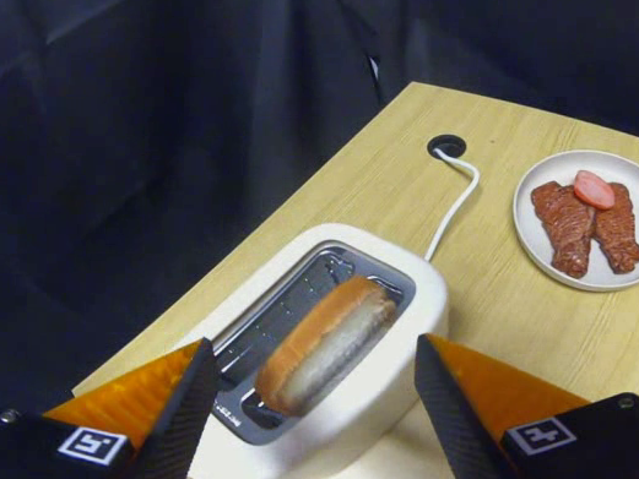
How far is pixel [347, 146] from me, looking through this camera?
23.2 inches
What's the range from the camera to pixel [53, 390]?
31.7 inches
Need the farther of the pink sausage slice at pixel [593, 189] and the light wood desk at pixel [597, 336] from the camera.
The pink sausage slice
How much distance separates the camera from the white toaster at pixel [364, 409]?
7.7 inches
